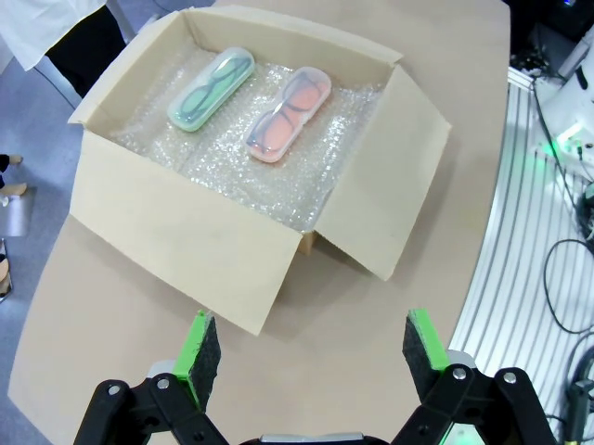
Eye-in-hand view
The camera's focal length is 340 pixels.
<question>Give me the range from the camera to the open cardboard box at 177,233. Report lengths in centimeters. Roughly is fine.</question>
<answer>It's 37 centimeters away.</answer>
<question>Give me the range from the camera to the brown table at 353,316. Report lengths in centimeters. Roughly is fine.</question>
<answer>It's 40 centimeters away.</answer>
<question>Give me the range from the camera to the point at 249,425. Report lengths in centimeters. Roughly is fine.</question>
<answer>It's 37 centimeters away.</answer>
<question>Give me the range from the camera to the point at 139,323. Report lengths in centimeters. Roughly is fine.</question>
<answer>It's 41 centimeters away.</answer>
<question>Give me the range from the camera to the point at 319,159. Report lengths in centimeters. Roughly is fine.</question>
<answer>It's 45 centimeters away.</answer>
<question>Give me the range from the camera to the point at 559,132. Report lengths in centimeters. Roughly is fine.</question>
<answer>It's 59 centimeters away.</answer>
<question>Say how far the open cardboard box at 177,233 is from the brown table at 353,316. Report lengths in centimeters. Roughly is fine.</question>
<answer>~23 centimeters</answer>
